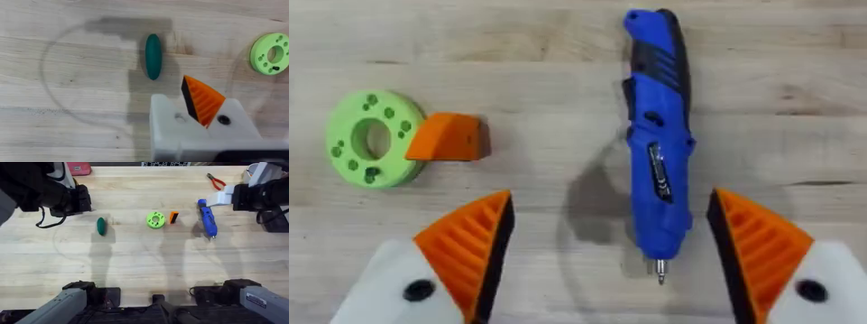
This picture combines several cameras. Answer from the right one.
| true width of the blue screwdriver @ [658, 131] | 5.3 cm |
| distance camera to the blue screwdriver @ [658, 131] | 32.2 cm |
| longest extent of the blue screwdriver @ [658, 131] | 19.9 cm |
